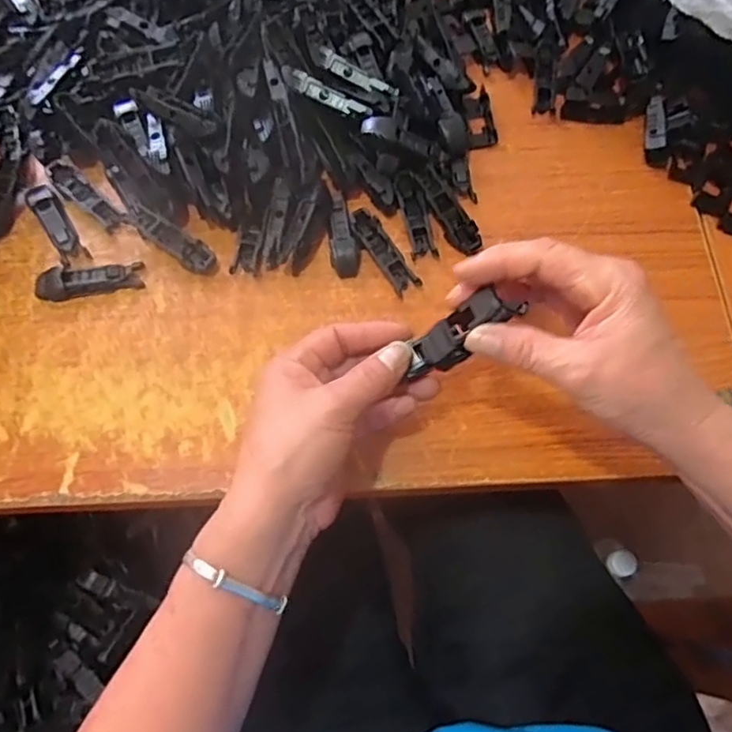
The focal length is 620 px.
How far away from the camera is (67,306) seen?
443mm

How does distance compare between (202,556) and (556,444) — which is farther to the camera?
(556,444)

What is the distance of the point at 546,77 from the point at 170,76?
0.994ft

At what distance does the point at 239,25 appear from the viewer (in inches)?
19.09

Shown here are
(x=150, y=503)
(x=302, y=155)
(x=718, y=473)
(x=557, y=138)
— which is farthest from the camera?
(x=557, y=138)

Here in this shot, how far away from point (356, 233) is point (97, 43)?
253 mm

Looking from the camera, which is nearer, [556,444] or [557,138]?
[556,444]

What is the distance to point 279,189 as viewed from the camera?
18.01 inches

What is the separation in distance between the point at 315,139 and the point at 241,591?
32.2 cm

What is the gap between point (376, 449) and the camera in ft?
1.341

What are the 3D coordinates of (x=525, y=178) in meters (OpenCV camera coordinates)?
(0.126, -0.149, 0.481)

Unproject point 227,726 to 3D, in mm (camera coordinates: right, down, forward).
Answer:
(-65, 170, 296)

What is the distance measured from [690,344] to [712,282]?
0.181 ft

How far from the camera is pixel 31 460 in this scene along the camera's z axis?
1.328 ft

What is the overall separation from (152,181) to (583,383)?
33.3 centimetres

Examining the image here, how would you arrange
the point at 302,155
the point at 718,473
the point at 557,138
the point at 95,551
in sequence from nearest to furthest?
the point at 718,473 → the point at 302,155 → the point at 557,138 → the point at 95,551

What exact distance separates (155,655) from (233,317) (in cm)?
22.8

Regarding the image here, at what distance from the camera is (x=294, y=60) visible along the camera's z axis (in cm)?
46.7

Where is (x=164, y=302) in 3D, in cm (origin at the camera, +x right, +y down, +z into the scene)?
(-14.3, -4.6, 44.5)

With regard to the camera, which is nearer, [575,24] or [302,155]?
[302,155]

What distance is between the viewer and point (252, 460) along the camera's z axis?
314mm

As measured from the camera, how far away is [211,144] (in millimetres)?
438

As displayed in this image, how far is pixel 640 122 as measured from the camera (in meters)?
0.492
